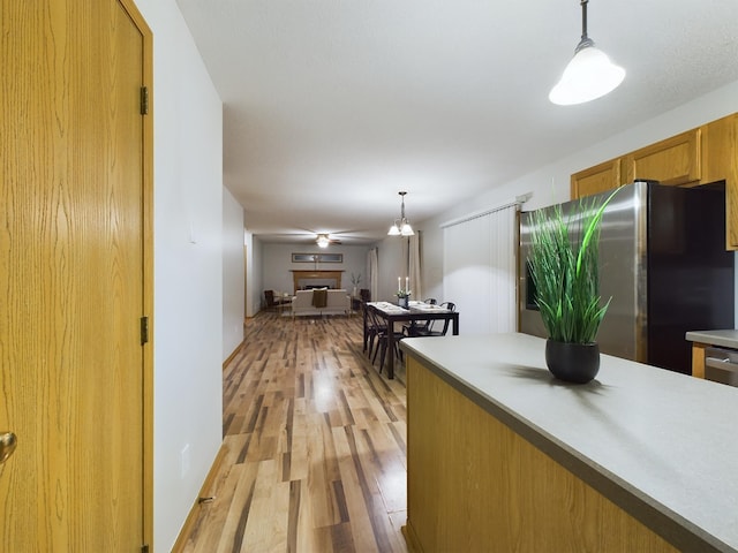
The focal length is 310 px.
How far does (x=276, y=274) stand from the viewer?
11602 mm

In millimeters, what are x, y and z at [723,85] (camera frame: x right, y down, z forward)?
(2276, -1225, 1995)

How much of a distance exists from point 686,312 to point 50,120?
2.95 m

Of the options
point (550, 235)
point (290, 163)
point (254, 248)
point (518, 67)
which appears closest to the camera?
point (550, 235)

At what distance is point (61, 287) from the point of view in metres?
0.75

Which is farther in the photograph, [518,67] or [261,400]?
[261,400]

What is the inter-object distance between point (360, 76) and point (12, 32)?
1595 millimetres

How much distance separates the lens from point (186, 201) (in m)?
1.53

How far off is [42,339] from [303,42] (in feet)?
5.48

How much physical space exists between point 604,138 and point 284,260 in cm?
1038

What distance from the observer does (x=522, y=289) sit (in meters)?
2.85

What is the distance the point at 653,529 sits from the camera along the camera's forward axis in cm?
44

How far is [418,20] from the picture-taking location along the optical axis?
146cm

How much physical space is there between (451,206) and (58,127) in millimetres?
5463

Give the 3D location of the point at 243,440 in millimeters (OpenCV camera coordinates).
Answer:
(-947, 1244, 2354)

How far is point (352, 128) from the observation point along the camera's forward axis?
2537 mm

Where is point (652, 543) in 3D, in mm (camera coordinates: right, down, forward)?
(435, 410, 477)

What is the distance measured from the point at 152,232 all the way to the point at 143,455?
32.5 inches

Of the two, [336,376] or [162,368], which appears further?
[336,376]

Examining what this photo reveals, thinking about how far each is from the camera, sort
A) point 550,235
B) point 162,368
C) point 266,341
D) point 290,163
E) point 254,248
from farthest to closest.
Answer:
point 254,248, point 266,341, point 290,163, point 162,368, point 550,235

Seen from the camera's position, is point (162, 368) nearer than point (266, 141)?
Yes

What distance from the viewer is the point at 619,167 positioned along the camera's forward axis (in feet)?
7.88

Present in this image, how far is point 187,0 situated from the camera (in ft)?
4.47
